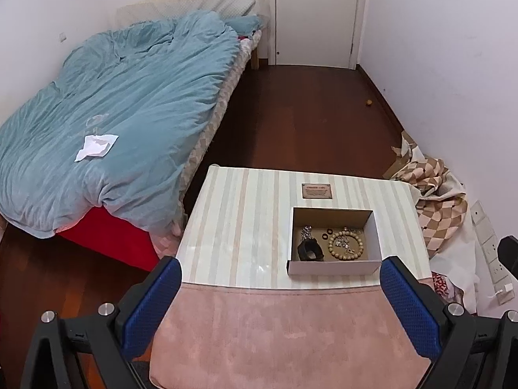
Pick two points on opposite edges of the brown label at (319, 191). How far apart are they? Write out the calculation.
True span: about 7.5 cm
Opposite edges: (302, 191), (331, 191)
Apparent span = 331 - 302 = 29 px
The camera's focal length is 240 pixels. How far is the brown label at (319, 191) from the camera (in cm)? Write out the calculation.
Distance = focal length * true span / apparent span = 240 * 7.5 / 29 = 62.1 cm
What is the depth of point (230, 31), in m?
1.298
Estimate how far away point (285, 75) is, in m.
2.118
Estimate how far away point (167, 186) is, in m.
0.523
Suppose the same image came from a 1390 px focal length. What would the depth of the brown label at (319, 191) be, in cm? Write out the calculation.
Distance = focal length * true span / apparent span = 1390 * 7.5 / 29 = 359.5 cm
